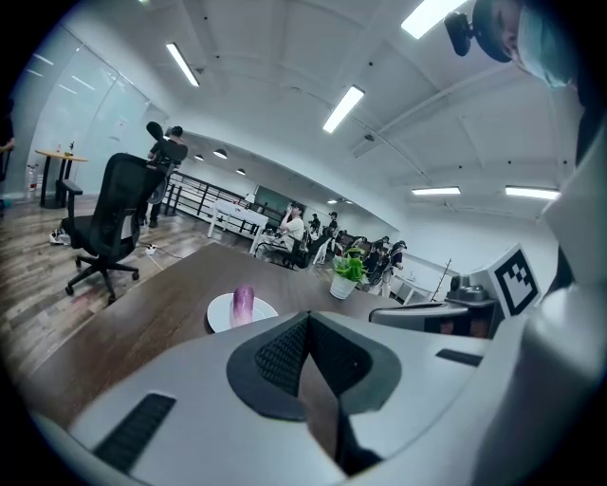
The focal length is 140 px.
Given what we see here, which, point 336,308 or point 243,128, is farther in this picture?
point 243,128

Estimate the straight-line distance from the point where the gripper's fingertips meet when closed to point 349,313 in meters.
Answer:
0.459

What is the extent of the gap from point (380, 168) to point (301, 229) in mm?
3391

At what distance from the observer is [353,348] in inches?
2.52

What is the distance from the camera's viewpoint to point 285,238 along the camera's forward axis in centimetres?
219.6

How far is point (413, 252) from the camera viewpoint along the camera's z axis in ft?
12.882

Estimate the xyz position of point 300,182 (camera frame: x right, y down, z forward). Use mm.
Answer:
(-204, -2339, 5441)

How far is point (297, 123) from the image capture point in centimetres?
300.6

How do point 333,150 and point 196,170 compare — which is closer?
point 333,150

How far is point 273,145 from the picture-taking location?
334.9 cm

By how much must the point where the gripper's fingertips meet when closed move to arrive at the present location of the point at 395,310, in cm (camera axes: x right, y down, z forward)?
(9.5, 2.5, 2.8)

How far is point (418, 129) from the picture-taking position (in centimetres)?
186.4

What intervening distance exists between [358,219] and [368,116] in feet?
12.271

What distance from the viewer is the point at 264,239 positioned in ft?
7.092

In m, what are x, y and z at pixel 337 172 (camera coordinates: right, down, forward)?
(0.910, -1.990, 3.825)

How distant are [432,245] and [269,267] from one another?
4816 millimetres

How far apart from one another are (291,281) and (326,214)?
5.278 meters

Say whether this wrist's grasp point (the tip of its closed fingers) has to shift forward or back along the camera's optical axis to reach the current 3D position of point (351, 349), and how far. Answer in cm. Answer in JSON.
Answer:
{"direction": "back", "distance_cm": 4.5}

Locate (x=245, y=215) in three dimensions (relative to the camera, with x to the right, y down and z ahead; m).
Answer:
(-1.120, -0.481, 2.537)

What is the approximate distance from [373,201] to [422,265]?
2.468m

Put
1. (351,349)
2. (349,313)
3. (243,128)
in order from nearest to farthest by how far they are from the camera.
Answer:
(351,349), (349,313), (243,128)

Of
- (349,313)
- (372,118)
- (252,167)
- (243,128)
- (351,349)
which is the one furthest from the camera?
(252,167)

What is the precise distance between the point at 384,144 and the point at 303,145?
2.061m

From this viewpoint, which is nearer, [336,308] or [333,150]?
[336,308]

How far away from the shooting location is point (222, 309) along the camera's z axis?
0.262 meters

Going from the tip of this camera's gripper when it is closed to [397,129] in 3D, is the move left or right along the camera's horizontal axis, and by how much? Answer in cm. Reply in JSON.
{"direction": "right", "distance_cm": 182.9}

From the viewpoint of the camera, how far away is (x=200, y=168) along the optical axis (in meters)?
4.593
